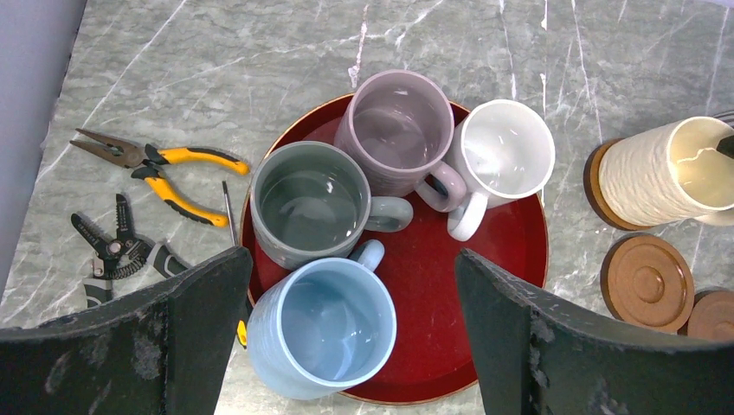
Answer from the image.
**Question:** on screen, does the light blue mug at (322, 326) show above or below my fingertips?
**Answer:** The light blue mug at (322, 326) appears below the fingertips in the photo.

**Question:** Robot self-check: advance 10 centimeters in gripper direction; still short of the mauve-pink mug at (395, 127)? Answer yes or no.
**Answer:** yes

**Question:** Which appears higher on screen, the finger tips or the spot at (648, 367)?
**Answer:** The finger tips are higher in the photo.

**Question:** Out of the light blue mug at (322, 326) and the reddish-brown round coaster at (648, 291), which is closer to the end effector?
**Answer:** Closest is the light blue mug.

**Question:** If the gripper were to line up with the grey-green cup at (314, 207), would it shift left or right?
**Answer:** Hmm, left.

